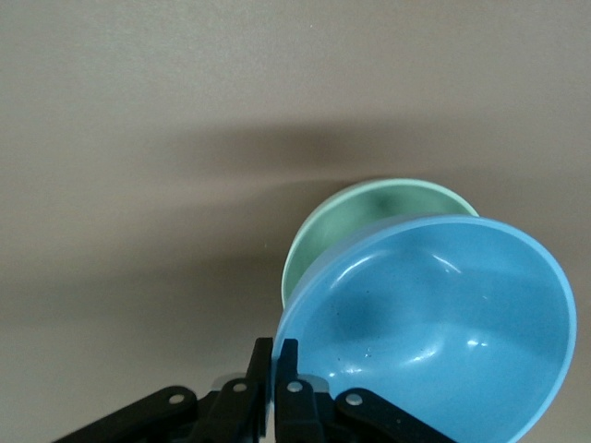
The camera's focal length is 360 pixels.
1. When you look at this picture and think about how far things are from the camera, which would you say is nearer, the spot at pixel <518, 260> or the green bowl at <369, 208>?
The spot at pixel <518, 260>.
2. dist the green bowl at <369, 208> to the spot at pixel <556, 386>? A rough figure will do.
13cm.
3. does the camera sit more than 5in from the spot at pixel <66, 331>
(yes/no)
Yes.
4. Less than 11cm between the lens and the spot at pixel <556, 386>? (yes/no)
No.
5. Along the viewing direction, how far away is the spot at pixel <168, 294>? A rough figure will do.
27cm.
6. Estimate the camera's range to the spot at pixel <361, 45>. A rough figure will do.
22cm.
